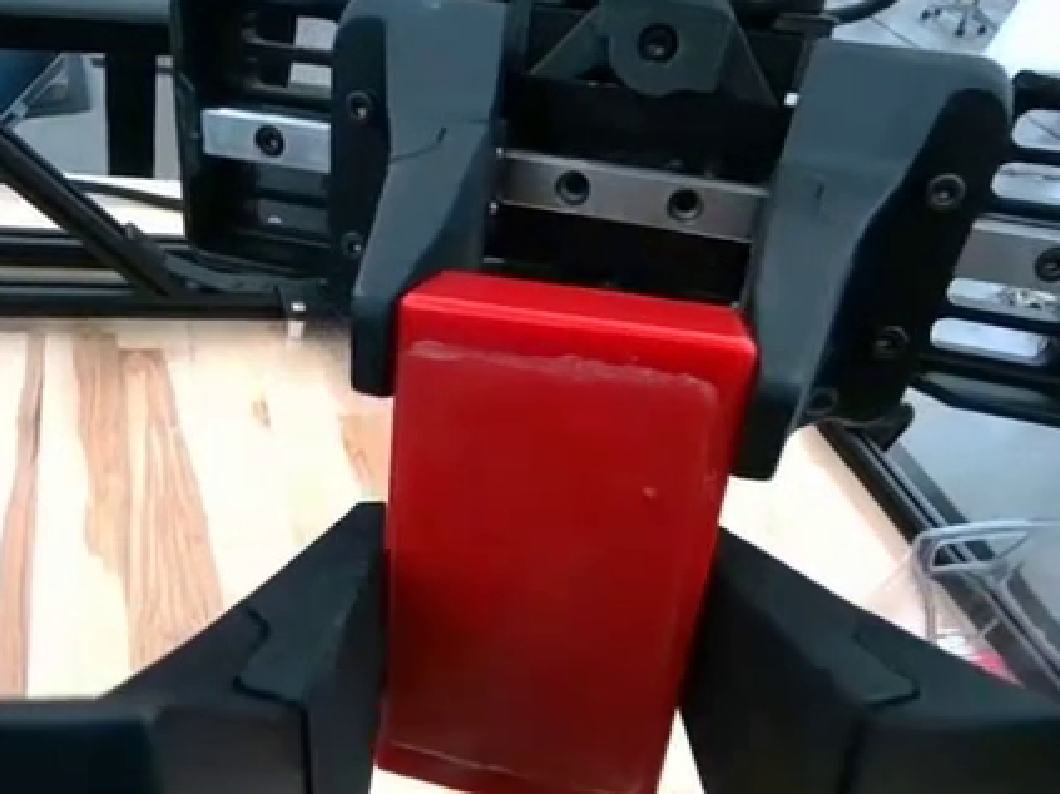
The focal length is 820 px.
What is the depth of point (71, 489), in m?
0.450
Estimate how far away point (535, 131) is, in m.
0.149
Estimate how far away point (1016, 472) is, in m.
2.343
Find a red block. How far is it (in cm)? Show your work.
Location: (575, 386)
Edge pixels: (388, 507), (704, 576)
Span in the image = sqrt((704 - 388)^2 + (576 - 507)^2) = 323 px
Physical span: about 3.4 cm
Depth = focal length * physical span / span in the image = 820 * 3.4 / 323 = 8.6 cm
